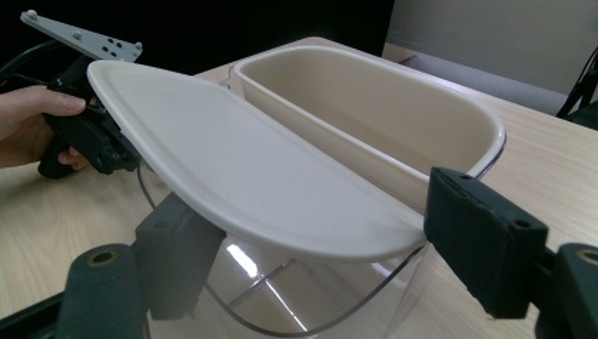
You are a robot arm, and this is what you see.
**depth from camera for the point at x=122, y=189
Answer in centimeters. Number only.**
32.5

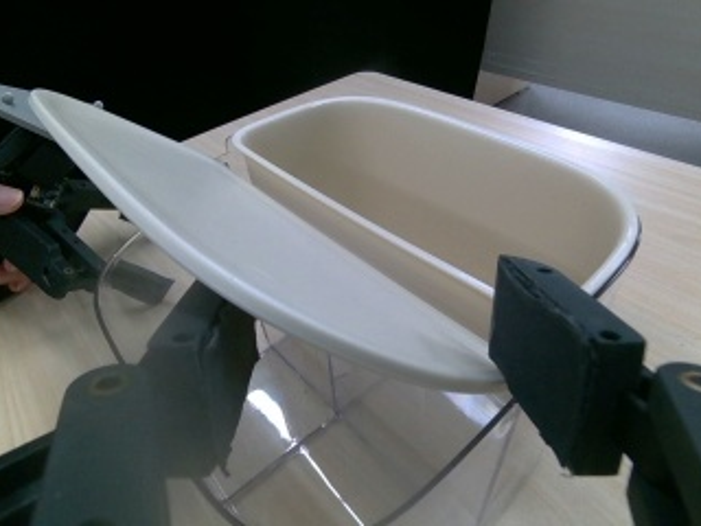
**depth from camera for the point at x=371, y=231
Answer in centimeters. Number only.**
15.4

